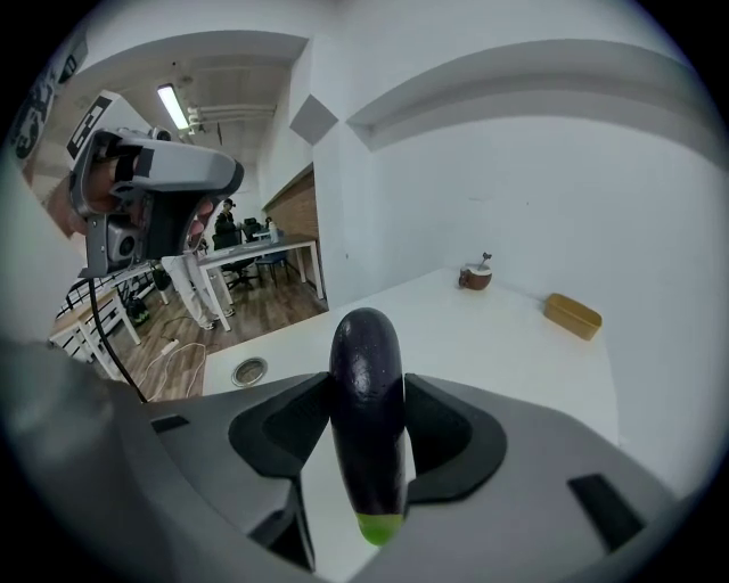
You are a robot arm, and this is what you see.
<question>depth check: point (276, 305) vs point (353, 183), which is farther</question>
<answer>Point (276, 305)</answer>
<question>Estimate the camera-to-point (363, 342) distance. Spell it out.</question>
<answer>Ninety-six millimetres</answer>
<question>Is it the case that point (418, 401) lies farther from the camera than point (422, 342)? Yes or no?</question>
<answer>No</answer>
